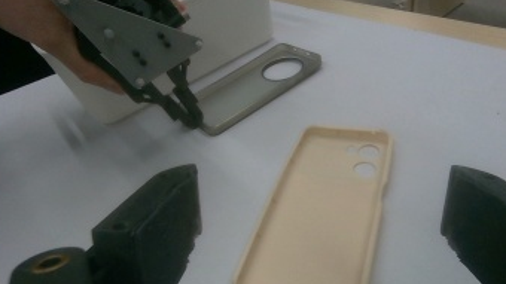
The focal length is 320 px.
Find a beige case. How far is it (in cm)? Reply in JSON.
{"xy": [302, 274], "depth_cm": 20.4}
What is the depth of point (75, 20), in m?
0.19
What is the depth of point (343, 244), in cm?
21.5
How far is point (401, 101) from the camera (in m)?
0.32
